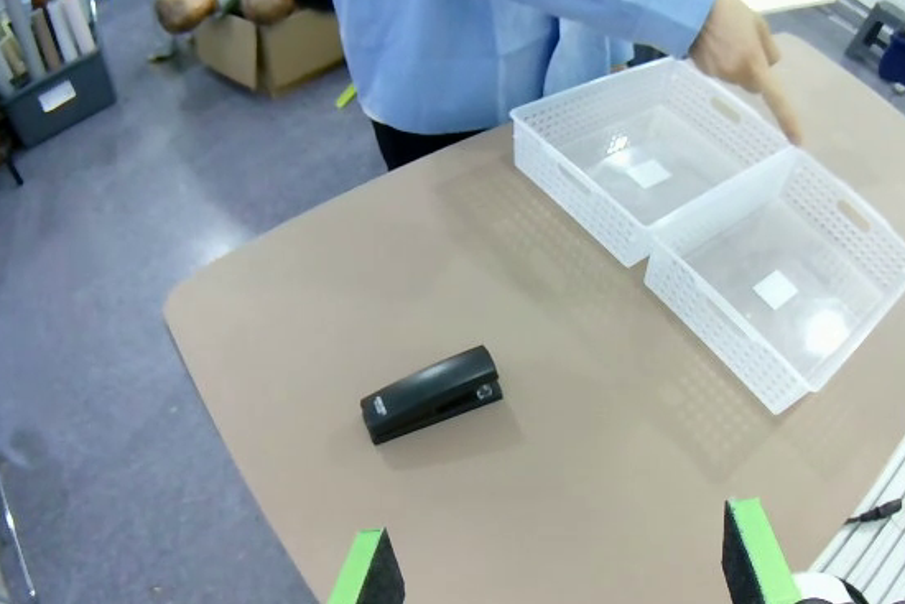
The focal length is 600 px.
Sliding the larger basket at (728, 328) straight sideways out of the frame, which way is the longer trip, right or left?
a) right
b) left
b

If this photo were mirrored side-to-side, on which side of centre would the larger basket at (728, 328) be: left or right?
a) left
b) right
a

